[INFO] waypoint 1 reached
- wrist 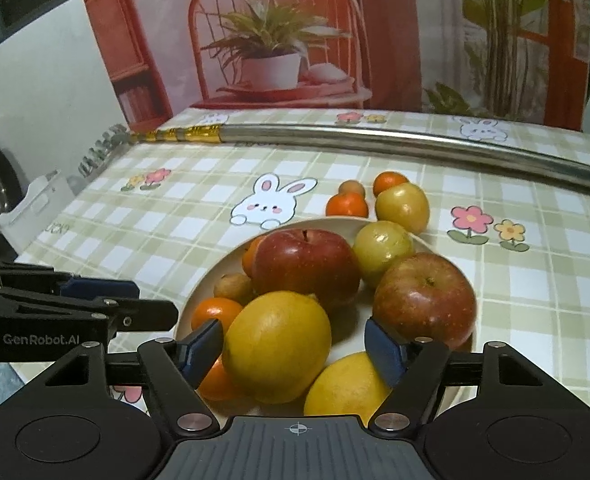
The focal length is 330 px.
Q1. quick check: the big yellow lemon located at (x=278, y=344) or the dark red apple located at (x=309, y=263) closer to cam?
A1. The big yellow lemon

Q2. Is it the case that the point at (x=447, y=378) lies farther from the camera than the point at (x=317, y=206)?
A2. No

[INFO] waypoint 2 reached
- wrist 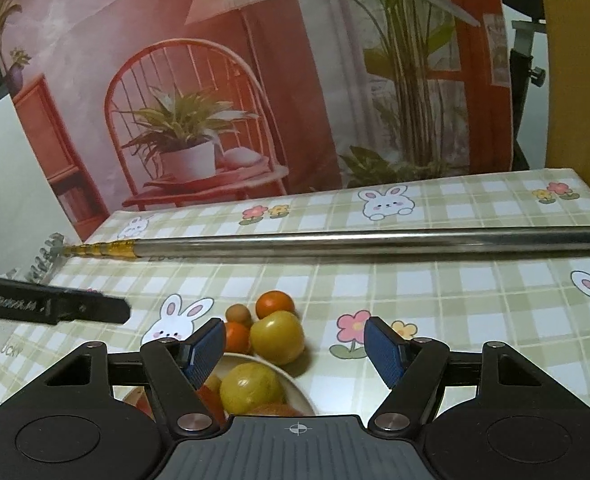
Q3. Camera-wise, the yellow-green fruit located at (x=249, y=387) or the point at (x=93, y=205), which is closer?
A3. The yellow-green fruit located at (x=249, y=387)

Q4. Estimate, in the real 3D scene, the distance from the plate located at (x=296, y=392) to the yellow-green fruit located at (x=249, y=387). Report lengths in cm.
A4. 3.5 centimeters

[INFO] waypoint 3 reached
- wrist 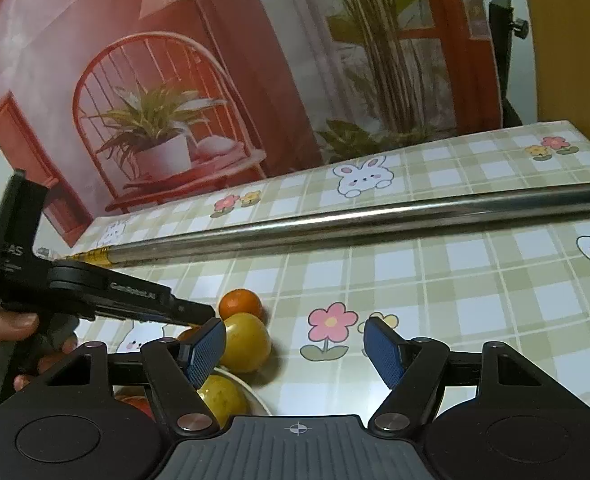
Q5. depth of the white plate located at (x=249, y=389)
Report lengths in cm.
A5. 21.0 centimeters

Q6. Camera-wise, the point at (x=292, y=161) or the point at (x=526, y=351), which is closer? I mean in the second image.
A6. The point at (x=526, y=351)

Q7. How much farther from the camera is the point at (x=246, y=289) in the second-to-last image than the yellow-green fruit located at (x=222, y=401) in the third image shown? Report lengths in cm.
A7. 18.3 centimeters

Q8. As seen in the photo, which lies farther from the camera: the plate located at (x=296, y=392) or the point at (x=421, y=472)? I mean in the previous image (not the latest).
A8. The plate located at (x=296, y=392)

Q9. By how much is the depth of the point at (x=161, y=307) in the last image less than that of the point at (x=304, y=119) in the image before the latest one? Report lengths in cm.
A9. 43.8 centimeters

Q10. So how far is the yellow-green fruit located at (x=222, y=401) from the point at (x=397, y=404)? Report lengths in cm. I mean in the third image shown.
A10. 16.6 centimeters

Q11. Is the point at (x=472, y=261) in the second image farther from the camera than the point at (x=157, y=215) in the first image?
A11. No

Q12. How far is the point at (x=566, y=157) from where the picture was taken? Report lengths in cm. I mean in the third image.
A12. 29.6 centimeters

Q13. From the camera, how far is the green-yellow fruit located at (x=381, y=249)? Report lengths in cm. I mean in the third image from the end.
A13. 22.0 centimeters

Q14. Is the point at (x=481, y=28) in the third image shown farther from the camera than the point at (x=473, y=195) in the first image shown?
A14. Yes

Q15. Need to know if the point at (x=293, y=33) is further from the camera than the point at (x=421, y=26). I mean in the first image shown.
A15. Yes

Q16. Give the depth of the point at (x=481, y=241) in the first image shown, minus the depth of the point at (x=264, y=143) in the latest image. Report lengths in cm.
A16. -40.7 centimeters

